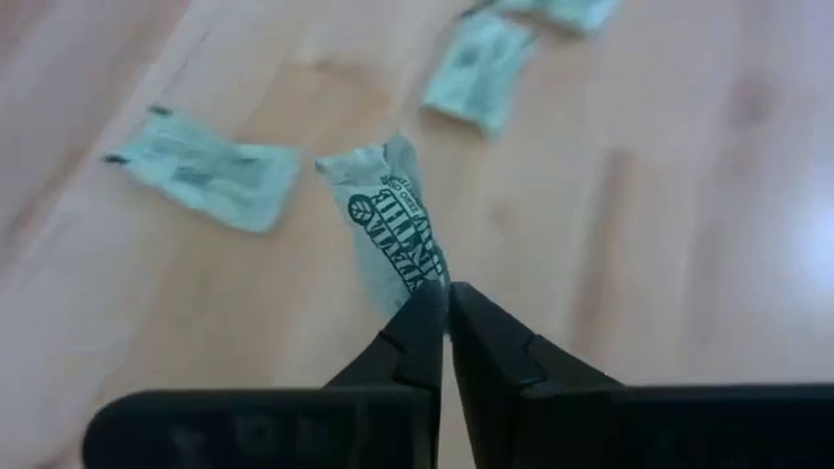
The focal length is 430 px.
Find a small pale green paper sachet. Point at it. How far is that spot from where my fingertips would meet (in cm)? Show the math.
Where the fingertips would meet: at (455, 304), depth ≈ 10.9 cm
Small pale green paper sachet: at (230, 180), depth ≈ 14.4 cm
Ahead = object depth - fingertip depth = 14.4 - 10.9 = 3.5 cm
Right of the fingertips ≈ -7.3 cm
Down from the fingertips ≈ -3.6 cm
Total distance = √(ahead² + right² + down²) = √(3.5² + (-7.3)² + (-3.6)²) = 8.9 cm
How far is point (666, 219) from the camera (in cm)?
16.3
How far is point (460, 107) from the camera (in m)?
0.164
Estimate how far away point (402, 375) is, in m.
0.062
